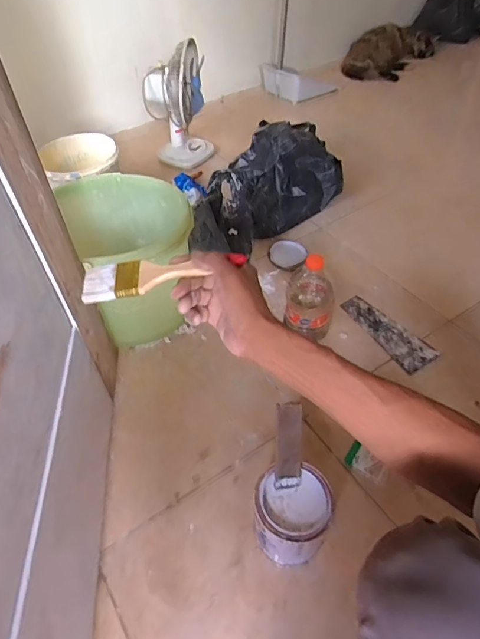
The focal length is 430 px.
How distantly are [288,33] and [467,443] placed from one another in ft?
5.913

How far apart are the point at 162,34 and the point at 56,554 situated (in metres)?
1.709

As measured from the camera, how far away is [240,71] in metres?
1.768

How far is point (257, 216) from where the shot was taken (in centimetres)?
112.9

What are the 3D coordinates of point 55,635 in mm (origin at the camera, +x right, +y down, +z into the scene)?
(-197, 335, 450)

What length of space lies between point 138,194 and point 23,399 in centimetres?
57.1

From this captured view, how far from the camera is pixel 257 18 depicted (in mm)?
1650

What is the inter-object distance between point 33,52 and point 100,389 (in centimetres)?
142.6

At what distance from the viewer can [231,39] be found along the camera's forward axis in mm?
1687

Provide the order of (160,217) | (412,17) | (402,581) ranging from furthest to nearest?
(412,17)
(160,217)
(402,581)

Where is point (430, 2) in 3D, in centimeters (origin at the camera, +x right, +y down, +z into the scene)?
(96.6, -161.6, 220.2)

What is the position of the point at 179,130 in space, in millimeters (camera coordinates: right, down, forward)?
(-198, -619, 1376)

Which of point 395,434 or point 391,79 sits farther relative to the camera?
point 391,79

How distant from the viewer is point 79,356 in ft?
2.057

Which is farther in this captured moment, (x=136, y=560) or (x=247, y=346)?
(x=136, y=560)

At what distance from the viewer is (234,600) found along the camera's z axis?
604 mm

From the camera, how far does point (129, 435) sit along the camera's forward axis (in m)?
0.749

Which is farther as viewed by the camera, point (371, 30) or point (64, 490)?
point (371, 30)

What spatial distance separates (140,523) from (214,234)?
569mm

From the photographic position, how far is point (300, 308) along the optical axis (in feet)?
2.779

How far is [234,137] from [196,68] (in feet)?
1.669

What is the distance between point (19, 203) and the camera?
46.3 centimetres

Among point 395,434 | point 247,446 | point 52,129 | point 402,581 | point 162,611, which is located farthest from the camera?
point 52,129
